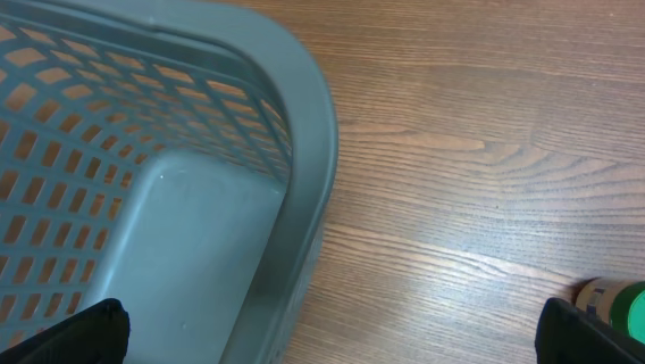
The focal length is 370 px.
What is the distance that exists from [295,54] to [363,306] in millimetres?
309

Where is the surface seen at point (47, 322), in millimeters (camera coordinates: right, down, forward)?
(-270, 137, 355)

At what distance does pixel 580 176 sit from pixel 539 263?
0.101 metres

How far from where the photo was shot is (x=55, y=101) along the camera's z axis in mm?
308

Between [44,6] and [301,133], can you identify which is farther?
[44,6]

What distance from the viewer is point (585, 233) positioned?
36.9cm

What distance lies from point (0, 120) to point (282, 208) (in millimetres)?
273

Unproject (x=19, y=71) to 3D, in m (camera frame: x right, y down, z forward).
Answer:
(-0.220, -0.080, 0.268)

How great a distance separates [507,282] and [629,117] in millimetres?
218

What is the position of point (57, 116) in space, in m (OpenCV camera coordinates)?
(-0.227, -0.056, 0.315)

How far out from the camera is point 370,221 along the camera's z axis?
0.410 m

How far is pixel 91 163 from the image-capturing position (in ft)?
1.197

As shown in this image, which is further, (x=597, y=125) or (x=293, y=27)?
(x=293, y=27)

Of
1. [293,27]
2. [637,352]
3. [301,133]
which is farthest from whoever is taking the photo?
[293,27]

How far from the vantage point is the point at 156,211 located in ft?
1.449

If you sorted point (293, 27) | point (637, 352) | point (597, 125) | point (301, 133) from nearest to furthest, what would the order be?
point (637, 352) < point (301, 133) < point (597, 125) < point (293, 27)

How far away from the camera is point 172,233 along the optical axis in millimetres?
433

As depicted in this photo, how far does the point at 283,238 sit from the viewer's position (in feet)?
0.443

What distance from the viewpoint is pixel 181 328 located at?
16.05 inches

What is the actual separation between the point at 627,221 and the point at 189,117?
43.2 centimetres

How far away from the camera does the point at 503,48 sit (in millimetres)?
426

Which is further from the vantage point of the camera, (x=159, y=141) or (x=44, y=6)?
(x=159, y=141)

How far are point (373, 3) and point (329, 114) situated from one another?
1.261ft
